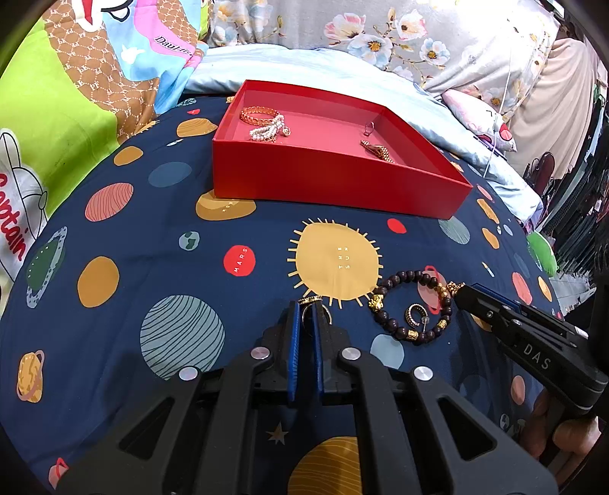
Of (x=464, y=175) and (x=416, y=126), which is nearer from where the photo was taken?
(x=464, y=175)

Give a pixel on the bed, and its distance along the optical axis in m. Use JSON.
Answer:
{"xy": [151, 290], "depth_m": 0.112}

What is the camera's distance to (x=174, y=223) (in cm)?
14.5

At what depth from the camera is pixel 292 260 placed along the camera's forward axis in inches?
5.84

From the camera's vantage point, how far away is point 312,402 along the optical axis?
3.82 inches

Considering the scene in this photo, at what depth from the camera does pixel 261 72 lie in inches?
15.12

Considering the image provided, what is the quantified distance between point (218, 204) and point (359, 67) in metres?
1.077

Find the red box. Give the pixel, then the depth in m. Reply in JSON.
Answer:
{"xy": [335, 179], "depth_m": 0.170}

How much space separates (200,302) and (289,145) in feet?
0.363

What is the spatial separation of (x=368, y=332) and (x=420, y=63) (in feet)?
4.385

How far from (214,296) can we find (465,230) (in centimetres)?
26.7

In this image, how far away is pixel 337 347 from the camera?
8.2cm

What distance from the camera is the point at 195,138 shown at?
0.225 meters

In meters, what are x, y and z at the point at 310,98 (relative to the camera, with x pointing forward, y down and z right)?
(0.316, -0.235, 0.010)

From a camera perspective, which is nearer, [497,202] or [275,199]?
[275,199]

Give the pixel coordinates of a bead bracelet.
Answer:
[446, 302]

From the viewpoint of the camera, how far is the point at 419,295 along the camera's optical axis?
0.156 m

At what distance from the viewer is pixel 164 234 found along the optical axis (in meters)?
0.138

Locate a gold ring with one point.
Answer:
(309, 305)

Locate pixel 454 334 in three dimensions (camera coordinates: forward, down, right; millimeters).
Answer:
(139, 64, 110)

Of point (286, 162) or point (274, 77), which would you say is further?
point (274, 77)
